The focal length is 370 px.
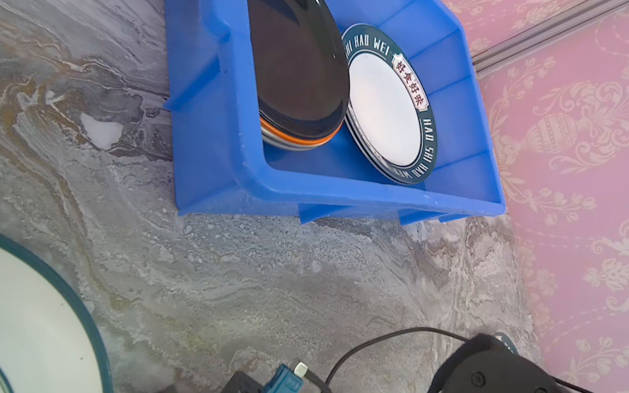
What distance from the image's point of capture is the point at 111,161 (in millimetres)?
233

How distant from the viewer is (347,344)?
0.325 metres

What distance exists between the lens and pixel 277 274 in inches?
11.53

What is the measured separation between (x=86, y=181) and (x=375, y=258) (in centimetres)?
25.7

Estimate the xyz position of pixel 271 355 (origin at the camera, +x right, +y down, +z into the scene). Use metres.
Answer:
(-0.028, 0.105, 0.272)

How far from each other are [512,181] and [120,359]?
0.801m

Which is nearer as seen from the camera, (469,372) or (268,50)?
(469,372)

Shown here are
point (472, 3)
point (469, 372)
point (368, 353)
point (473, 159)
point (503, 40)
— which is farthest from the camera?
point (503, 40)

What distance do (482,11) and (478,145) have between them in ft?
1.324

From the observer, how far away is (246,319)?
0.266 metres

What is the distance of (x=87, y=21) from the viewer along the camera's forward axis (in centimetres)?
24.4

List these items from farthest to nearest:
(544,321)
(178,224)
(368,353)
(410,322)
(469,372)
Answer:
(544,321) → (410,322) → (368,353) → (178,224) → (469,372)

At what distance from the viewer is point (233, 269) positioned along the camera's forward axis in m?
0.269

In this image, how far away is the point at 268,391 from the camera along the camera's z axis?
0.614 feet

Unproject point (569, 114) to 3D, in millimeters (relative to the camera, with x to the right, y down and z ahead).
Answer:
(531, -160, 716)

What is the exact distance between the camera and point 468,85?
0.455 m

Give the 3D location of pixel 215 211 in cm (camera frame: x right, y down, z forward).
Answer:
(-6.2, 0.9, 25.7)

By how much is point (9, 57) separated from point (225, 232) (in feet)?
0.468

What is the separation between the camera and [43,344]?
0.603 ft

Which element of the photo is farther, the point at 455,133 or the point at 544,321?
the point at 544,321

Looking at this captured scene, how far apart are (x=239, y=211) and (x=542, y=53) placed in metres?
0.801

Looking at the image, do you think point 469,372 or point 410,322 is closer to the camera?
point 469,372

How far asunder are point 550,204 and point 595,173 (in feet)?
0.325
